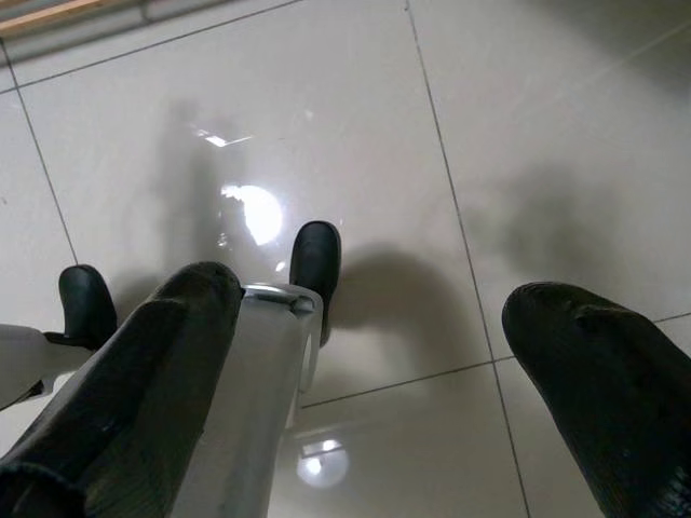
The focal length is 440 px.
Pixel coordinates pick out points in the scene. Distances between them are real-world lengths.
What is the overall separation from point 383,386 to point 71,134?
0.582 m

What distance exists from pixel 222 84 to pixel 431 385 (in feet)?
1.698

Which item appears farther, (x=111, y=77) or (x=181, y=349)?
(x=111, y=77)

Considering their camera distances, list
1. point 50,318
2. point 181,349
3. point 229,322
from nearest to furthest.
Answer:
point 181,349, point 229,322, point 50,318

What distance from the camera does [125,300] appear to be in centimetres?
65.1

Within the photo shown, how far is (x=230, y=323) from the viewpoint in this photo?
97mm

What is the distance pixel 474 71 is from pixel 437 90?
2.11 inches

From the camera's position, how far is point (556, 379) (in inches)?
3.21

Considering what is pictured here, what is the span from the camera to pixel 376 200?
2.024 feet

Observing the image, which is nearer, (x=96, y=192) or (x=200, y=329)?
(x=200, y=329)

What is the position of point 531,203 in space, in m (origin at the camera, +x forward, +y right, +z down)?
(0.603, 0.254, -0.070)

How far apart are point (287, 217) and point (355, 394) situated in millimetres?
278

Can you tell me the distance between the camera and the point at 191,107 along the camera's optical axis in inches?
24.09

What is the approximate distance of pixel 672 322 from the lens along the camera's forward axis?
1.977ft

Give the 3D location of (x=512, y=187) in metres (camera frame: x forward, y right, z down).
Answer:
(0.602, 0.226, -0.092)

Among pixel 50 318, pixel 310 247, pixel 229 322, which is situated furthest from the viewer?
pixel 50 318

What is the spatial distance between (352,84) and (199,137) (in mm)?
227

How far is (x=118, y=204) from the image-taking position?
63.4cm

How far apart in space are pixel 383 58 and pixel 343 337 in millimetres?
394

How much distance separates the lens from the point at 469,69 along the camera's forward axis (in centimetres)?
58.8

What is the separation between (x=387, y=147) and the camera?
0.607m

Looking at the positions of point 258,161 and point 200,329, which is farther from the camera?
point 258,161

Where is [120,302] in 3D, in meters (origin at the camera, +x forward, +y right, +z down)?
(0.652, -0.340, 0.073)
